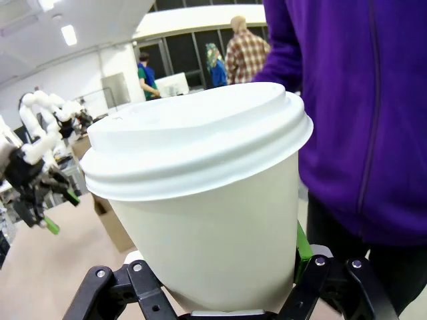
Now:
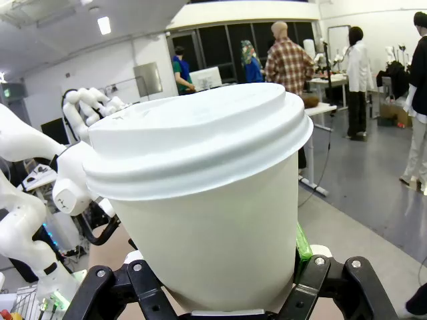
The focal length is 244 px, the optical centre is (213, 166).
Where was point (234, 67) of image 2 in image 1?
[202, 74]
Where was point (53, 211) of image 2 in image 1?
[14, 220]
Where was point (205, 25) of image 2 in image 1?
[172, 32]
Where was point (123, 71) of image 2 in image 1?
[90, 83]
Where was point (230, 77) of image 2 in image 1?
[199, 85]
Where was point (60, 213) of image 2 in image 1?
[21, 221]
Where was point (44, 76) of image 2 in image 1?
[13, 90]
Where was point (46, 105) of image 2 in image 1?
[16, 119]
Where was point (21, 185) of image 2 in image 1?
out of view
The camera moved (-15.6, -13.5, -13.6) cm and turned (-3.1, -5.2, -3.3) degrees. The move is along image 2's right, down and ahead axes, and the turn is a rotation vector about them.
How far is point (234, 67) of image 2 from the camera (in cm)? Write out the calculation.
In image 1: (202, 74)
Lens distortion: too large to triangulate
Depth by eye ≈ 628.0 cm
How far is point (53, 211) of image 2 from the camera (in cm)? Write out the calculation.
In image 1: (14, 220)
Lens distortion: too large to triangulate
Depth by eye ≈ 203.8 cm
